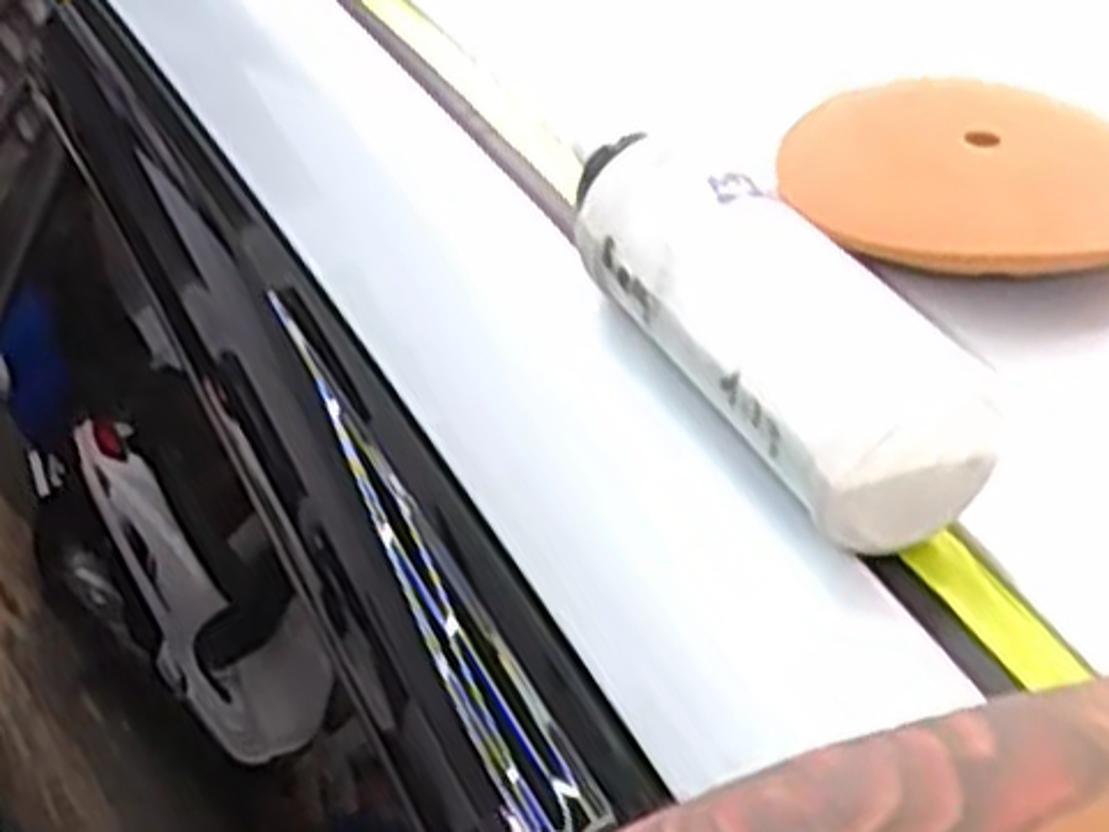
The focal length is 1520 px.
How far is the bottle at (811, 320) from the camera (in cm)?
44.4
